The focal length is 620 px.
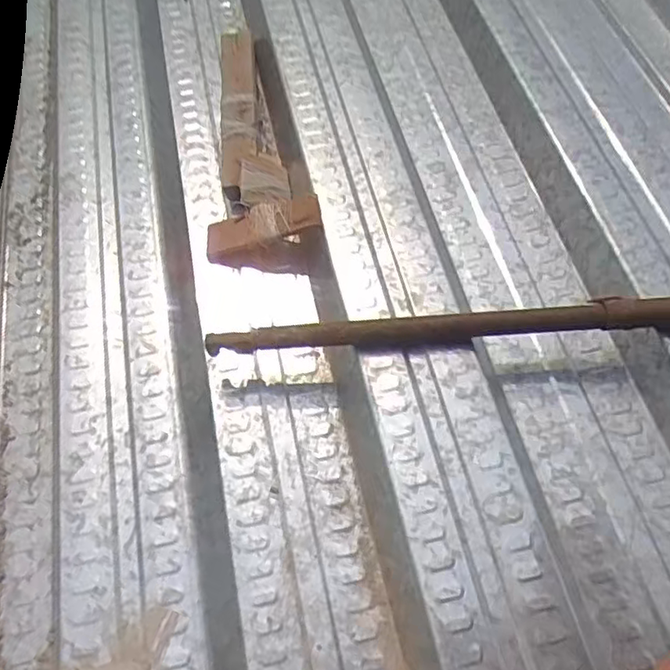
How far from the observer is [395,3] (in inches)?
40.97

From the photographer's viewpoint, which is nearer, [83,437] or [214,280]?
[83,437]

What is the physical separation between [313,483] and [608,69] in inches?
27.53

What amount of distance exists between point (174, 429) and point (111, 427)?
6.8cm

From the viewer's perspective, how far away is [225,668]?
1.808 ft

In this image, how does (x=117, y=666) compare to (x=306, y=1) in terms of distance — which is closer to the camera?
(x=117, y=666)

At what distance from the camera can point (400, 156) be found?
82.1 cm

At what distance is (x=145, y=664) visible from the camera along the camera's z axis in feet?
1.751

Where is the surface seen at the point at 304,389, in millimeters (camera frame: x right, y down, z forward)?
(-36, 63, 718)

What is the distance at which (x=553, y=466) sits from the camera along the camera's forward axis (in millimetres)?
653

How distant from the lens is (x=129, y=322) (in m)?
0.710

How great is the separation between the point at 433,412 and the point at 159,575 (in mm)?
308

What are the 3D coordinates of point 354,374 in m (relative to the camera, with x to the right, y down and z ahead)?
(0.021, 0.044, 0.680)

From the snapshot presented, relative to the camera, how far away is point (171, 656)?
53.6 cm

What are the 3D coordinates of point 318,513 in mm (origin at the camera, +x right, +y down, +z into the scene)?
(-18, 188, 647)

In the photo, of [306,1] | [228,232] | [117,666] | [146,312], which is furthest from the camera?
[306,1]

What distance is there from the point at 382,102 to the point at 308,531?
23.63 inches

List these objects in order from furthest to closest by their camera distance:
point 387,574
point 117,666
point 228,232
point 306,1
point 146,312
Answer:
point 306,1 > point 228,232 > point 146,312 > point 387,574 > point 117,666

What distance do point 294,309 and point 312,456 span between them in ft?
0.669

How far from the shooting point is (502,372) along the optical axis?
713mm

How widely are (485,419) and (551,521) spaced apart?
0.122 metres

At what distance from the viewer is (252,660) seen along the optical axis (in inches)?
22.90

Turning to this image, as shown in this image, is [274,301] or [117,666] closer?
[117,666]
